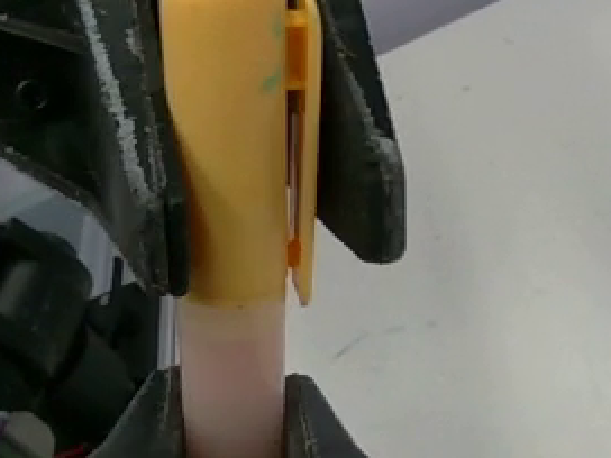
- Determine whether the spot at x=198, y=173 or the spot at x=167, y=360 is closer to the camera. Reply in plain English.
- The spot at x=198, y=173, it seems.
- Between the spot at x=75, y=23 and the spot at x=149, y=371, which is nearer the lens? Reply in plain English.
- Closer: the spot at x=75, y=23
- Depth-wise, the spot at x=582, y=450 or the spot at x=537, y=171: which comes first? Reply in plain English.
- The spot at x=582, y=450 sits closer.
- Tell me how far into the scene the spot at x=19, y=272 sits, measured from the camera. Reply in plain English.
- About 46.5 cm from the camera.
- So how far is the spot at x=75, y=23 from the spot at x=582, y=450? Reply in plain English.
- Around 36.7 cm, point to point.
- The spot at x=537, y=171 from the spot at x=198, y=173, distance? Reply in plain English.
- My estimate is 46.6 cm.
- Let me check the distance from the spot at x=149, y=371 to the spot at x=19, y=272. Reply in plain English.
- My estimate is 13.5 cm.
